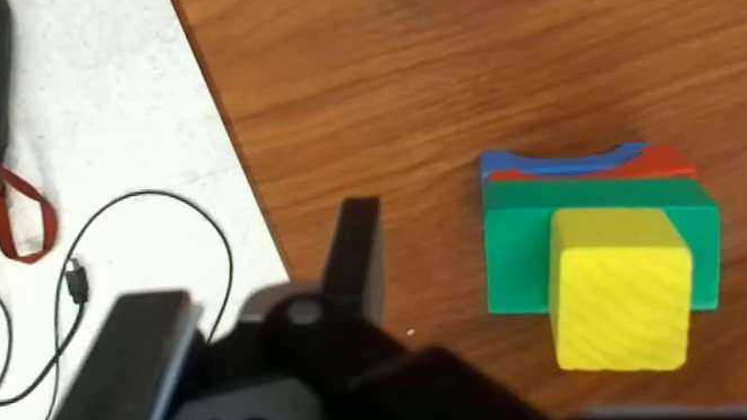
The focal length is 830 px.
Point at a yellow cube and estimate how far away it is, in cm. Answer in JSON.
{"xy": [618, 246], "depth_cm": 18.1}
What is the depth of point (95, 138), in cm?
108.6
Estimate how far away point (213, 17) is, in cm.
29.3
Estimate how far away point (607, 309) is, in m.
0.184
